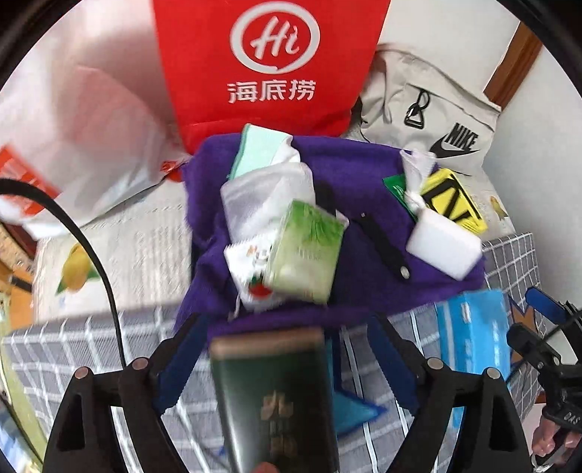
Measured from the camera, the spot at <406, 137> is 28.8cm away.
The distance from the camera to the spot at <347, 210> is 26.1cm.
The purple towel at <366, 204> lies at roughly 26.9cm from the camera.
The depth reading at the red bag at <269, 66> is 18.9cm.
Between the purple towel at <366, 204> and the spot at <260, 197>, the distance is 13.8cm.
